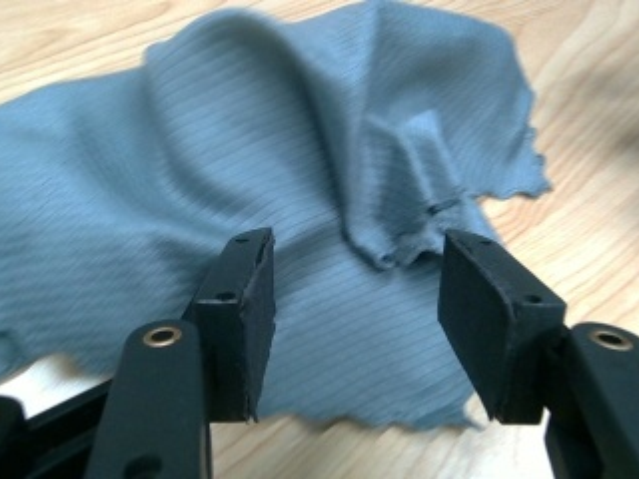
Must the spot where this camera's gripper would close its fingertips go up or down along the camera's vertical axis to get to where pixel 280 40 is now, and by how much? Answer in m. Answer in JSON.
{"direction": "up", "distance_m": 0.059}

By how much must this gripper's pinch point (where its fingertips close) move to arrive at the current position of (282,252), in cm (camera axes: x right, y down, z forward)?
(-1.8, -0.3, -1.1)

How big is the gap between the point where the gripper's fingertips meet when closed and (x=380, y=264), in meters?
0.007

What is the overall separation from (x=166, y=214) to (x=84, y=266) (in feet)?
0.080

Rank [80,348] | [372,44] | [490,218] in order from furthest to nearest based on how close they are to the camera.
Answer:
1. [490,218]
2. [372,44]
3. [80,348]

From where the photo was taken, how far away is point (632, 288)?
0.146 m

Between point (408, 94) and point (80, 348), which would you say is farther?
point (408, 94)

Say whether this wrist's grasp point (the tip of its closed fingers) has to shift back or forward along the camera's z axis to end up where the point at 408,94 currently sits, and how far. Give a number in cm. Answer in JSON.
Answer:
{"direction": "forward", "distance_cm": 2.7}

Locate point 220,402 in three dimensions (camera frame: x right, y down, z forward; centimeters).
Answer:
(-1.7, 2.7, 7.2)

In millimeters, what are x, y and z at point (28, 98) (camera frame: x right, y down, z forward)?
(-86, -42, 126)

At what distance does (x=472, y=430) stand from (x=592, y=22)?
9.95 inches

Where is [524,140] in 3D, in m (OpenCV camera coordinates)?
(0.081, -0.039, 0.170)

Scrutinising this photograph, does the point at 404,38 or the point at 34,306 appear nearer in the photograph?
the point at 34,306

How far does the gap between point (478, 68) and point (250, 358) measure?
129 mm

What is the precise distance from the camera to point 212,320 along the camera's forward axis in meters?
0.069

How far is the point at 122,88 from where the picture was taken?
0.422ft

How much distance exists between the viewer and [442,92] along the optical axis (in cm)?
14.6

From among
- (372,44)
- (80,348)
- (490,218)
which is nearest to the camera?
(80,348)

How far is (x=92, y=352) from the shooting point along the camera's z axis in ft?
0.330

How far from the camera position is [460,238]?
90 millimetres

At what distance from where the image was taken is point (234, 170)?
120 millimetres

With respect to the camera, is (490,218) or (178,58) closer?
(178,58)

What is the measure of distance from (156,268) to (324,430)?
0.187 ft

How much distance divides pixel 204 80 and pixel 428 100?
7.3cm

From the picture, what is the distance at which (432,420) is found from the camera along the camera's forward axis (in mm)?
111

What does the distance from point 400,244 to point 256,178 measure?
0.043m

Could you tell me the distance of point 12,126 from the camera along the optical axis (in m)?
0.120
